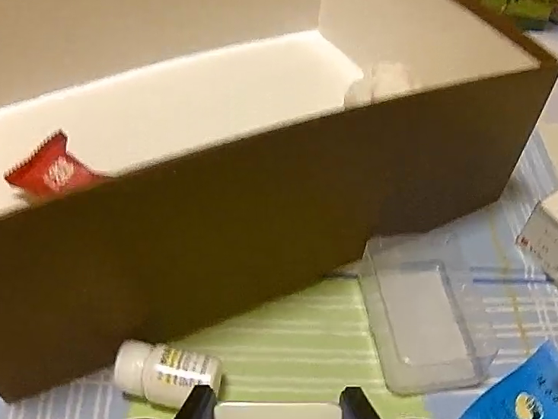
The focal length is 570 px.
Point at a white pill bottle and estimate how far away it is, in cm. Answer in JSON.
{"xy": [162, 374], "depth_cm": 25.0}
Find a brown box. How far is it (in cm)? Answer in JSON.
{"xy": [196, 64], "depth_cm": 44.8}
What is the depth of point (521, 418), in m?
0.268
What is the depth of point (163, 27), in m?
0.418
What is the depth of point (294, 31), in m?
0.489
